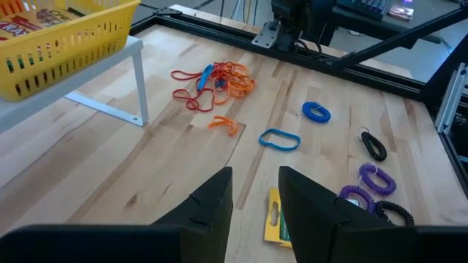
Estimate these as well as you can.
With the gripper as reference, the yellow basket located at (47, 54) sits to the left.
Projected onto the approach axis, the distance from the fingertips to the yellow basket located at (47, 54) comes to 10 centimetres.
